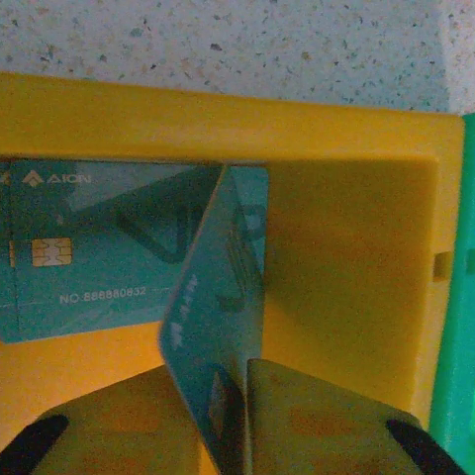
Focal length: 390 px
**Question:** Relative to where the hand is now, is the teal VIP card at [89, 237] left or right? Tell me briefly.
**Answer:** Left, no doubt.

**Question:** Approach-axis distance from fingertips to the yellow plastic bin at [364, 182], please. Tell me briefly.
**Answer:** Around 0.030 m forward.

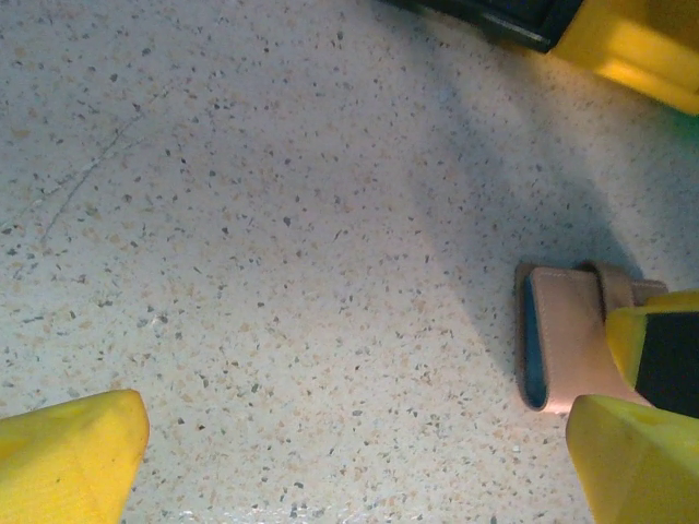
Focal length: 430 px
**Question:** Relative to where the hand is now, is the strap at [613, 278] left or right? Tell me briefly.
**Answer:** Right, no doubt.

**Question:** Approach-axis distance from fingertips to the strap at [613, 278], please. Tell me briefly.
**Answer:** Around 0.135 m forward.

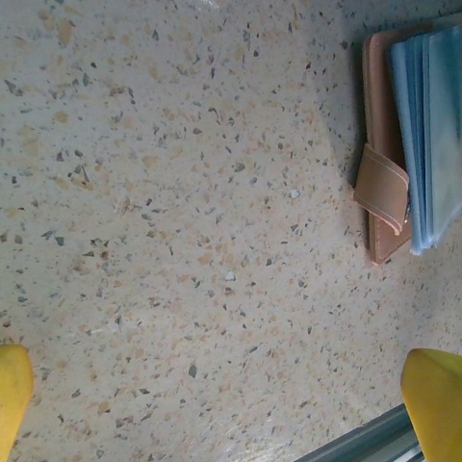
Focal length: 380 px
**Question:** Relative to where the hand is now, is the wallet at [381, 187] left or right? Tell me briefly.
**Answer:** Right, no doubt.

**Question:** Approach-axis distance from fingertips to the wallet at [381, 187], please. Tell me briefly.
**Answer:** Around 0.083 m forward.

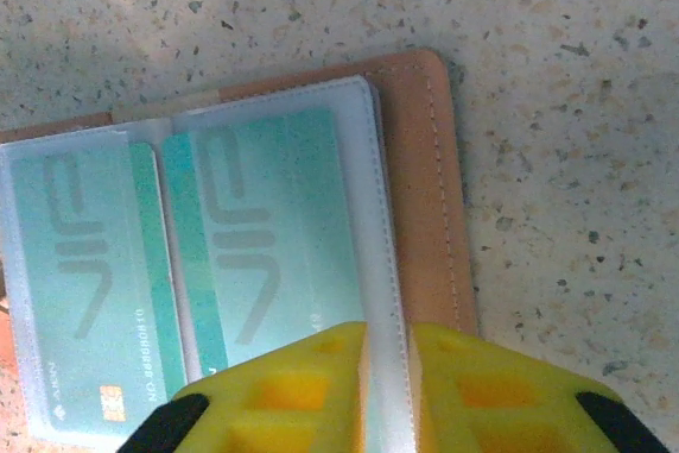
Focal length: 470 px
**Question:** Relative to where the hand is now, is the teal card at [88, 206] left or right? Tell me briefly.
**Answer:** Left, no doubt.

**Question:** Approach-axis distance from fingertips to the teal-green card at [259, 209], please. Tell me briefly.
**Answer:** Around 0.027 m forward.

